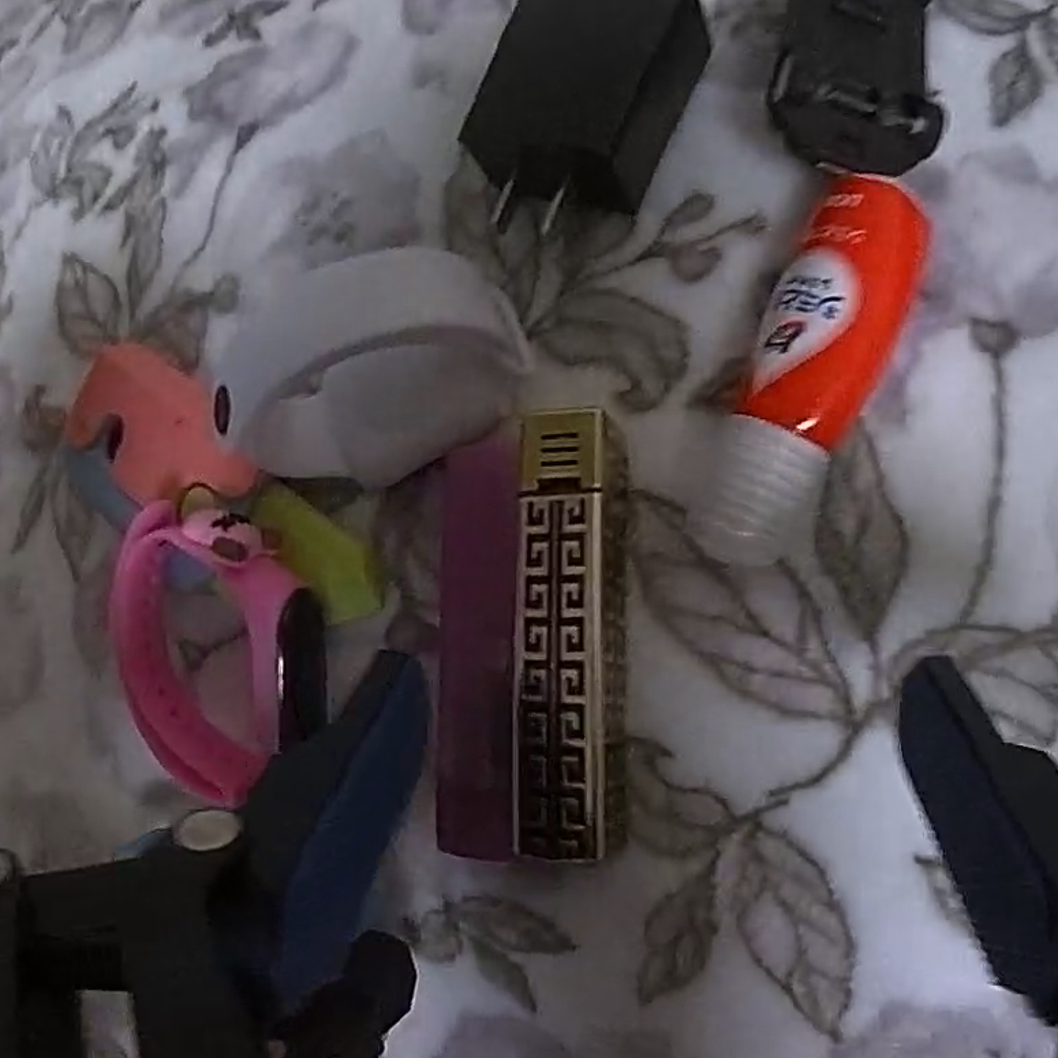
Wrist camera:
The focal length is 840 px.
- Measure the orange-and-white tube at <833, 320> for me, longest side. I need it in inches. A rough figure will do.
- 3 inches.
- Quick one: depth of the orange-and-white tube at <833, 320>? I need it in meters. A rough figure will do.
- Looks like 0.14 meters.
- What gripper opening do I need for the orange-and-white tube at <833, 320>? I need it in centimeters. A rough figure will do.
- My estimate is 2 centimeters.
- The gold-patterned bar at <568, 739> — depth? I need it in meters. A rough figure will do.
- That's 0.13 meters.
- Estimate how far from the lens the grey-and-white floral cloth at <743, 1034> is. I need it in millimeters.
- 127 millimeters, roughly.
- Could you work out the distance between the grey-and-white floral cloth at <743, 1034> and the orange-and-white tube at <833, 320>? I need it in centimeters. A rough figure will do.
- Best guess: 13 centimeters.
